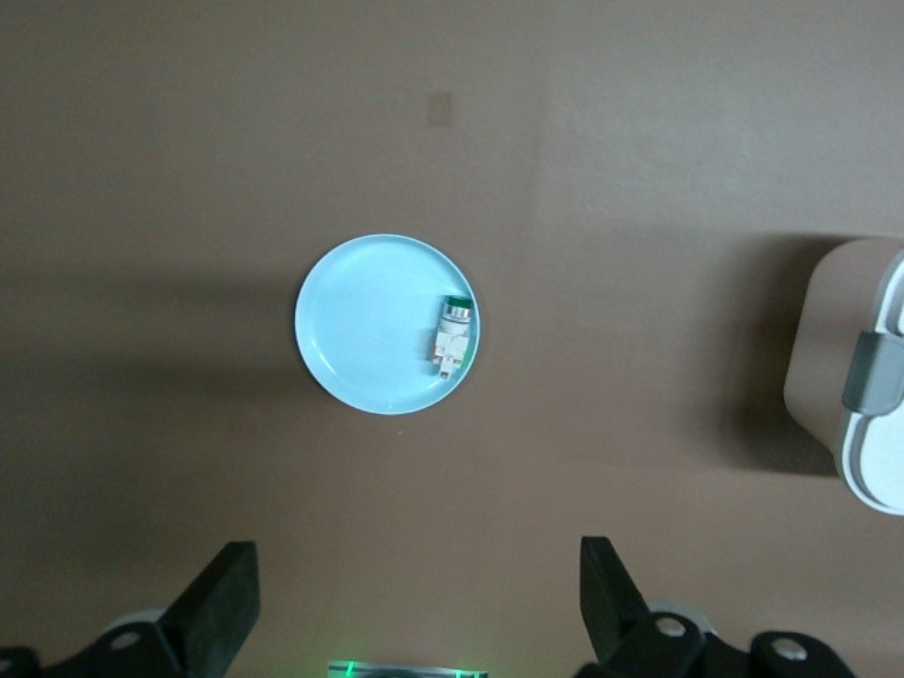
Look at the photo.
1. Find how much the blue plate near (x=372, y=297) is above or below the end effector axis, per the wrist camera. Give it in cm.
7.5 centimeters up.
2. Tell me the sideways offset of the blue plate relative to the end effector. Give it in cm.
7.6 centimeters left.
3. Compute the distance along the gripper's forward axis from the finger tips to the blue plate. Give it in cm.
40.0 centimeters.
